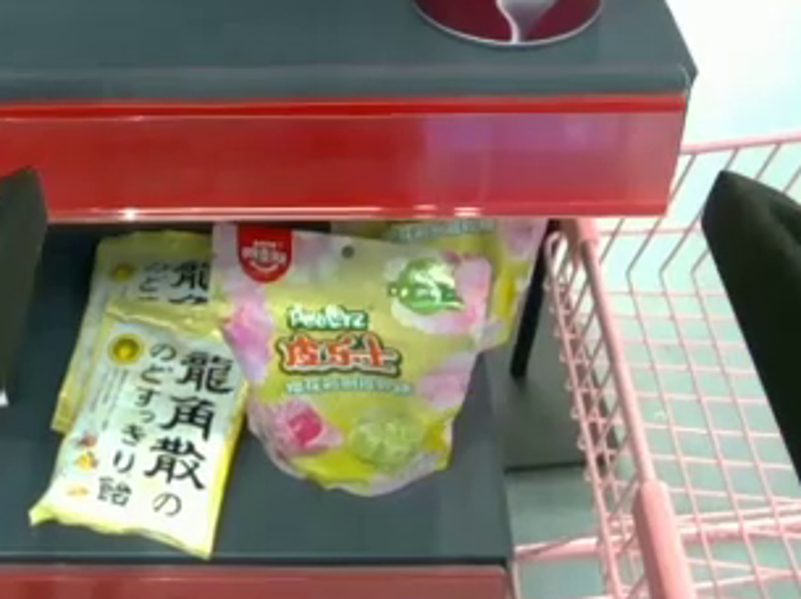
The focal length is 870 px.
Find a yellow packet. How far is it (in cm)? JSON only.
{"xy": [140, 476], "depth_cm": 60.4}
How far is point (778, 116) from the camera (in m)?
1.676
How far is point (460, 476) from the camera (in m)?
0.620
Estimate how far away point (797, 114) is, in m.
1.681
